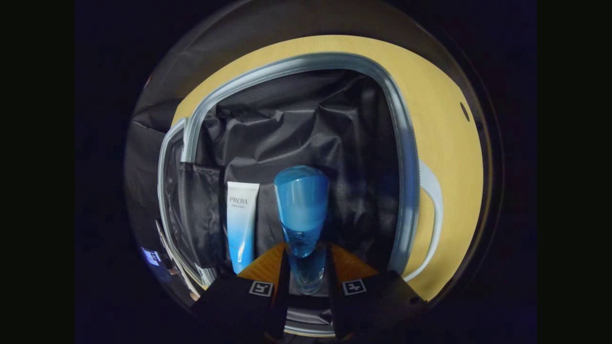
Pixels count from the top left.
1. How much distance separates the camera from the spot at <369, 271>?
8.1 centimetres
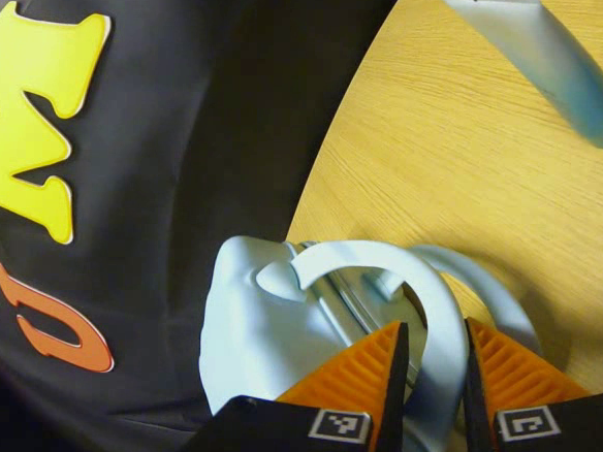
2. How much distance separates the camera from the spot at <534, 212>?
16.8 centimetres
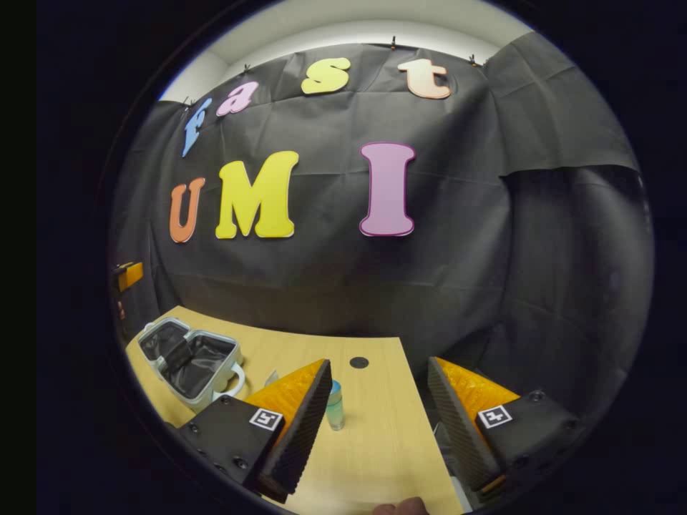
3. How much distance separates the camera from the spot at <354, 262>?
73.7 centimetres
